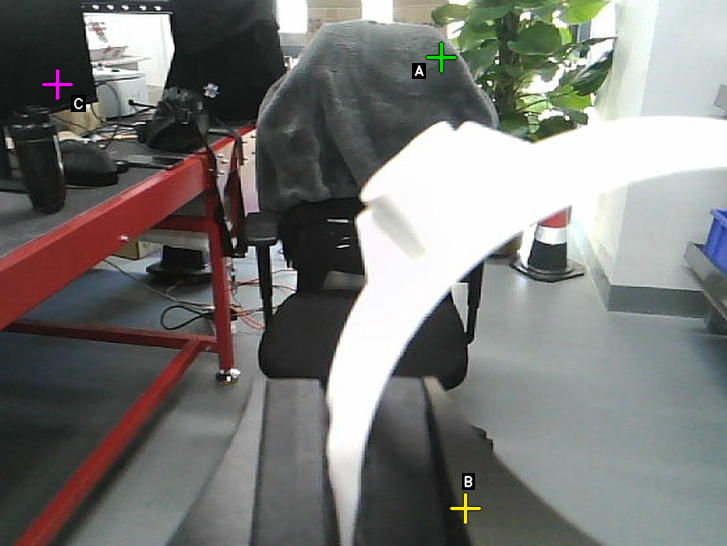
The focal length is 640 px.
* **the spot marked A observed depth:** 1.63 metres.
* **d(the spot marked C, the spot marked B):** 1.69 metres.
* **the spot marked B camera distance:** 0.07 metres.
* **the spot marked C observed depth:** 1.52 metres.
